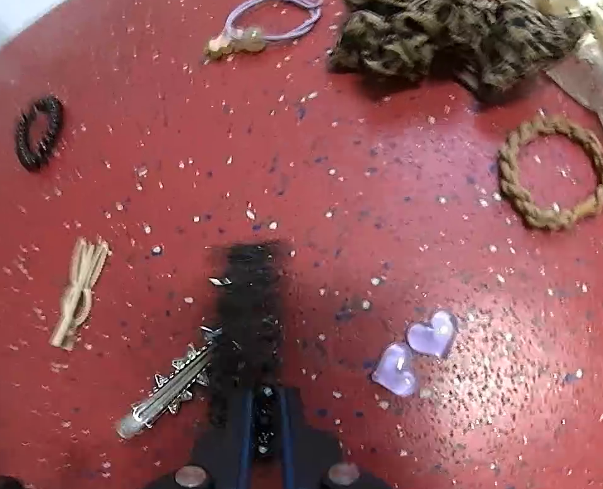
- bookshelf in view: false
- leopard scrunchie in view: true
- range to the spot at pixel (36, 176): 0.197 m
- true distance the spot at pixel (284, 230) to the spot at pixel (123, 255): 0.075 m
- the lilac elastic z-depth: 0.187 m
